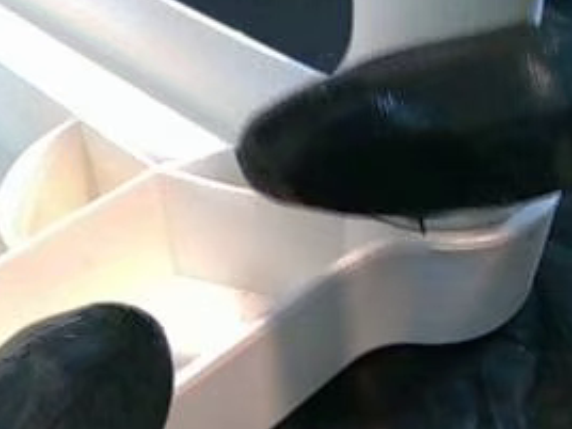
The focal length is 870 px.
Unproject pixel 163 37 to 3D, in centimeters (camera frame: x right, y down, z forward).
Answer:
(-3.3, -4.7, 24.1)

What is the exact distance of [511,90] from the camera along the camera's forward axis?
12.0 centimetres

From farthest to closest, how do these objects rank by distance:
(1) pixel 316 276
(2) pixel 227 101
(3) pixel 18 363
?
(2) pixel 227 101, (1) pixel 316 276, (3) pixel 18 363

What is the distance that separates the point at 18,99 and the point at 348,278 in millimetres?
103

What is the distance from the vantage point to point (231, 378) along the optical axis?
156mm

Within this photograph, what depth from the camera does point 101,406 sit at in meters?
0.082

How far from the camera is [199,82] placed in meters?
0.235

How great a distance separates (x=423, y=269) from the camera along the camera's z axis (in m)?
0.172

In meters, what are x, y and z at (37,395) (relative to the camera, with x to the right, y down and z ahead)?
(-0.021, 0.016, 0.075)

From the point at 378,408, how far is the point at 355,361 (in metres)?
0.014

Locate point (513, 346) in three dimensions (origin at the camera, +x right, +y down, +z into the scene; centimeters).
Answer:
(5.2, 3.0, 19.3)

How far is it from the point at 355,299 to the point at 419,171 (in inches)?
1.96

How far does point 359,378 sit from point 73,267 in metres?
0.065

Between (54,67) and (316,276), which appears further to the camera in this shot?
(54,67)

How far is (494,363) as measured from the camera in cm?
18.9

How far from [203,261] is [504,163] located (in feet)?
0.264

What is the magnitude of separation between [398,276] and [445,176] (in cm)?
4.8

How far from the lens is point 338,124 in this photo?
5.16 inches

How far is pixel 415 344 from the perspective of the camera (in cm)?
19.5

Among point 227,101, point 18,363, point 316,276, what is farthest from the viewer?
point 227,101

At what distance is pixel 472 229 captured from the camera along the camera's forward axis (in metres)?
0.169

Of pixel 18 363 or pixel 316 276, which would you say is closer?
pixel 18 363

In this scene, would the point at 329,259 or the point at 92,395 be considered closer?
the point at 92,395
